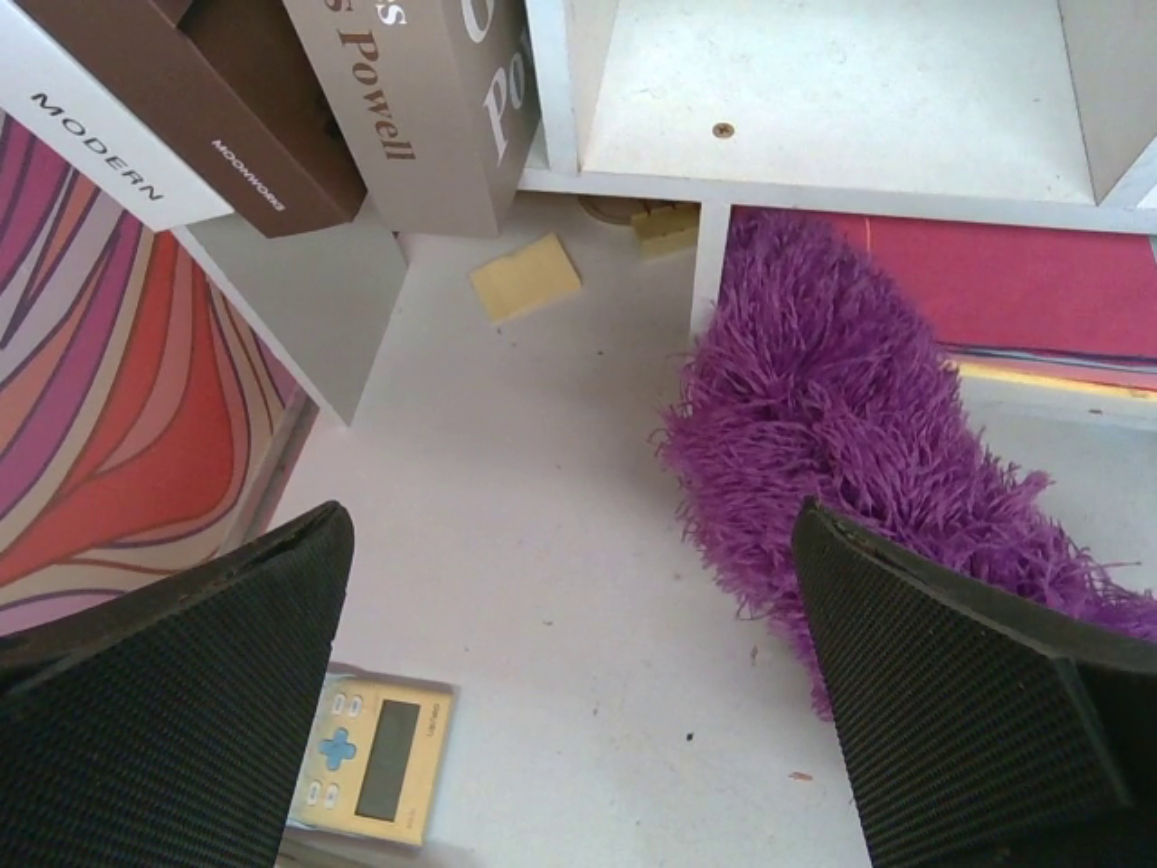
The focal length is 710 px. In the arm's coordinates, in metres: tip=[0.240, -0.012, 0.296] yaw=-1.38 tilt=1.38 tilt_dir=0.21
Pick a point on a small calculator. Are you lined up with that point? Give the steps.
Small calculator: pixel (367, 776)
Spot straight below the gripper: (617, 711)
Gap right in the image ≈ -0.137 m
Gap up in the image ≈ -0.034 m
Image right, in the arm's axes = (cos(yaw), sin(yaw)) = (cos(-1.38), sin(-1.38)) = (0.190, -0.982)
Image up, in the arm's axes = (-sin(yaw), cos(yaw)) = (0.982, 0.190)
Move = gap right * image right + gap up * image up = -0.137 * (0.190, -0.982) + (-0.034) * (0.982, 0.190) = (-0.059, 0.128) m
Goal = tip + move = (0.240, -0.012) + (-0.059, 0.128) = (0.181, 0.116) m
Length of the move = sqrt((-0.059)^2 + 0.128^2) = 0.141 m
Lined up (within 0.02 m)? 0.141 >= 0.02, so no
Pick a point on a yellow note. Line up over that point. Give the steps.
Yellow note: pixel (536, 275)
Spot straight below the gripper: (617, 711)
Gap right in the image ≈ -0.054 m
Gap up in the image ≈ 0.316 m
Image right, in the arm's axes = (cos(yaw), sin(yaw)) = (cos(-1.38), sin(-1.38)) = (0.190, -0.982)
Image up, in the arm's axes = (-sin(yaw), cos(yaw)) = (0.982, 0.190)
Move = gap right * image right + gap up * image up = -0.054 * (0.190, -0.982) + 0.316 * (0.982, 0.190) = (0.300, 0.113) m
Goal = tip + move = (0.240, -0.012) + (0.300, 0.113) = (0.540, 0.101) m
Length of the move = sqrt(0.300^2 + 0.113^2) = 0.321 m
Lined up already (within 0.02 m)? 0.321 >= 0.02, so no
